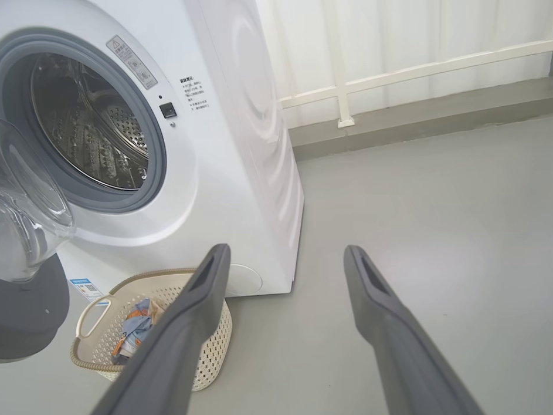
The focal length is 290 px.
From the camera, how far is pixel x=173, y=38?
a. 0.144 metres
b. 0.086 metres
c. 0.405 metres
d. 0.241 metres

c

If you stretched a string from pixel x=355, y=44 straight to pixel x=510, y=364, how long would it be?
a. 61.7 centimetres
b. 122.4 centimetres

b

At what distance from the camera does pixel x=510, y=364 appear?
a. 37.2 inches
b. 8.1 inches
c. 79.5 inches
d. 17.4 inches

d

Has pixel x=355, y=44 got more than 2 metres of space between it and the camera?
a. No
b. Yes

a

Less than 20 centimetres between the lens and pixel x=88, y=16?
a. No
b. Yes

a

